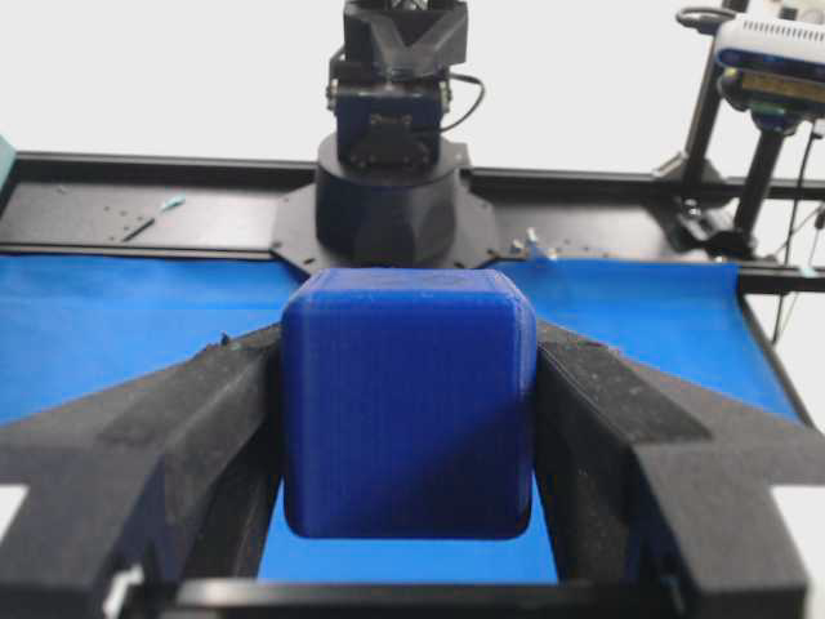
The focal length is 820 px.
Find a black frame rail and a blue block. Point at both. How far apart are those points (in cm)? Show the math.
Black frame rail: at (154, 170), depth ≈ 85.8 cm
Blue block: at (405, 401), depth ≈ 13.6 cm
Offset in the image plane ≈ 30.1 cm
Depth offset = 85.8 - 13.6 = 72.2 cm
Straight-line distance = sqrt(offset in the image plane^2 + depth offset^2) = sqrt(30.1^2 + 72.2^2) = 78.2 cm
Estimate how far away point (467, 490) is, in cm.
13.7
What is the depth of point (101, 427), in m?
0.100
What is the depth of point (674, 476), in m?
0.089
